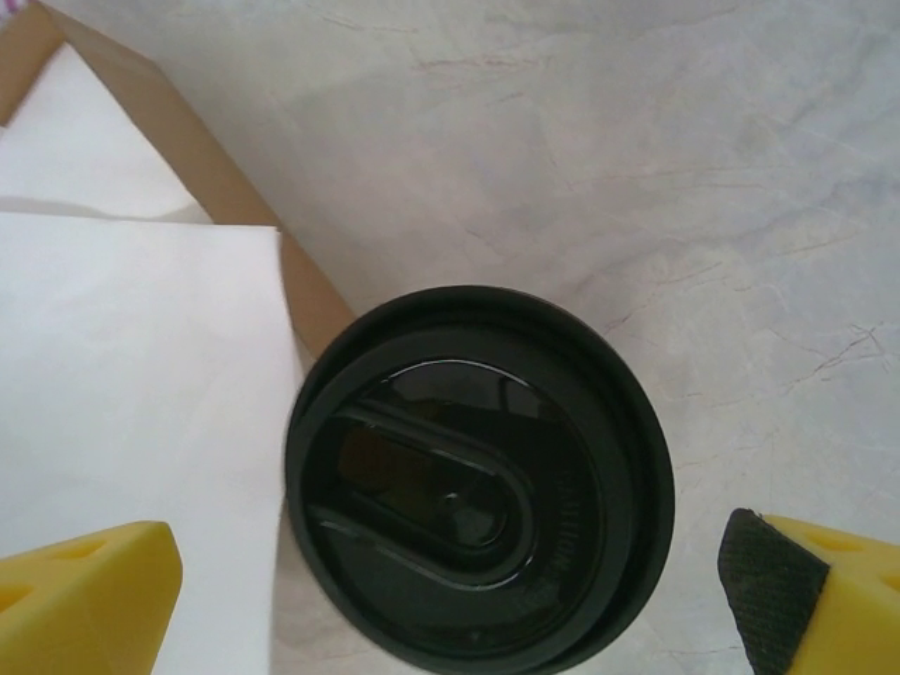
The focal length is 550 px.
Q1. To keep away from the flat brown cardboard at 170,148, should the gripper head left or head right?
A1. right

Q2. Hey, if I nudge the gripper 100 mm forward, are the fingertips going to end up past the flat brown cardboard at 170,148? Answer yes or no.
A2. no

